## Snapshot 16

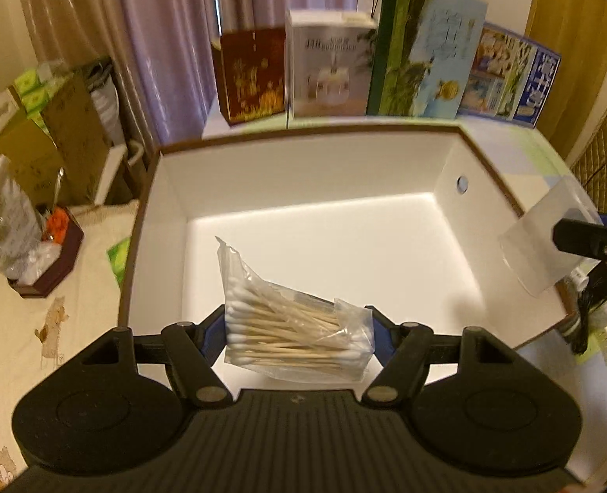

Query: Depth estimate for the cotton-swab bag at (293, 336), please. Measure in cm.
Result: Roughly 13.1 centimeters.
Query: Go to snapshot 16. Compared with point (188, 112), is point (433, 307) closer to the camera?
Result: Yep.
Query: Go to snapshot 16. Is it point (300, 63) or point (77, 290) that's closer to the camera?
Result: Point (300, 63).
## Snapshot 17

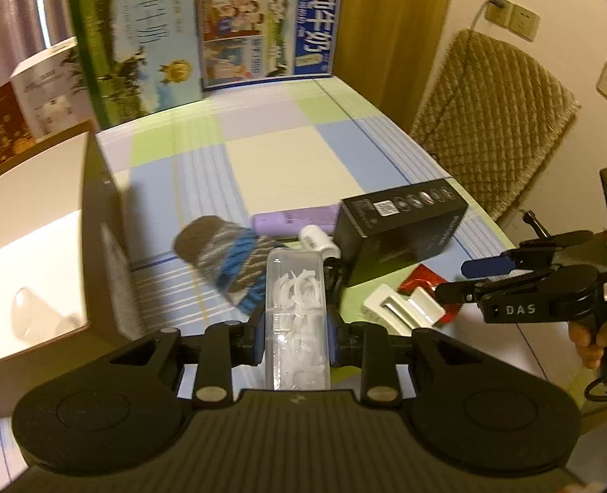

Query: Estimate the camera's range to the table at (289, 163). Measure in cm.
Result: Roughly 38.3 centimeters.
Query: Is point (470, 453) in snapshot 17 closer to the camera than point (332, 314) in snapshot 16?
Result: Yep.
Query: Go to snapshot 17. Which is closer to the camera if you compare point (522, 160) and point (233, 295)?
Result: Point (233, 295).
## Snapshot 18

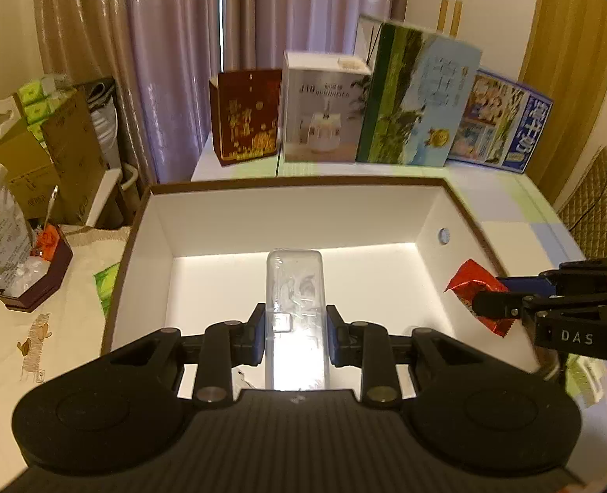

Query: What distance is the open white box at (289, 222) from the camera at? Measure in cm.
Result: Roughly 33.7 centimeters.
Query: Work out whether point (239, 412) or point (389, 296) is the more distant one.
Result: Point (389, 296).
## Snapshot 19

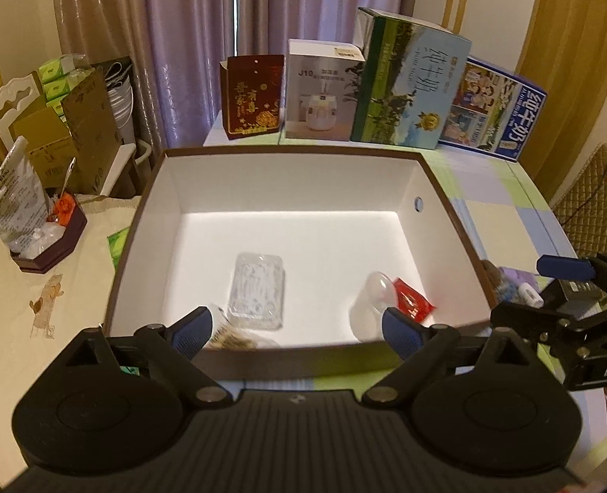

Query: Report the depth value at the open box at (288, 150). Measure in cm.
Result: Roughly 34.7 centimeters.
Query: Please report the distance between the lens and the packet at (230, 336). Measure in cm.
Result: Roughly 28.3 centimeters.
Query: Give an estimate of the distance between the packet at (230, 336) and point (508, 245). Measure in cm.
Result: Roughly 48.1 centimeters.
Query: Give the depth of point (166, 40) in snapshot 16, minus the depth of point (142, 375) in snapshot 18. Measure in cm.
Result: 93.6 centimeters.
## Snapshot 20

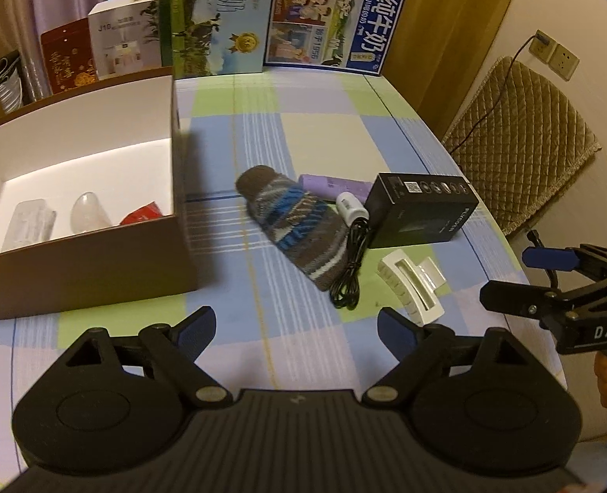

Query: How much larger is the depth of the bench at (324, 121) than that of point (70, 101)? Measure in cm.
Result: Roughly 20.8 centimeters.
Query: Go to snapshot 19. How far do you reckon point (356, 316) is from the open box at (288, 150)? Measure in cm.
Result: Roughly 21.4 centimeters.
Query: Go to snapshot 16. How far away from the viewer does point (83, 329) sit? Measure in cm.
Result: Roughly 51.9 centimeters.
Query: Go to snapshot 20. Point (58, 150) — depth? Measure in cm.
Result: Roughly 29.5 centimeters.
